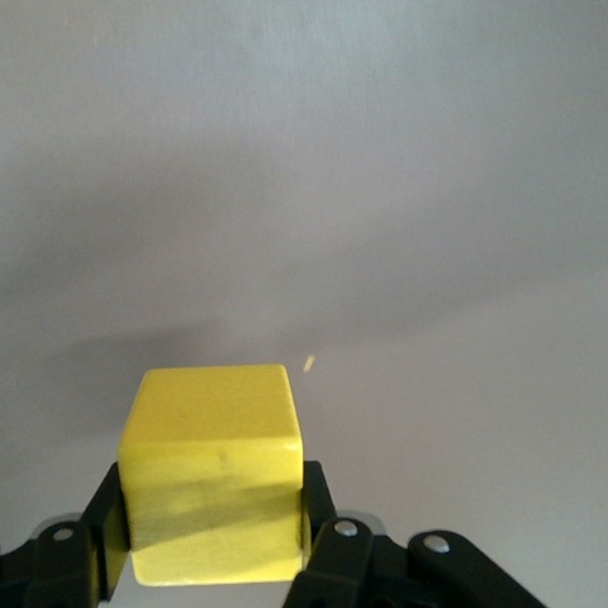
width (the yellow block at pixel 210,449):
0.048 m.
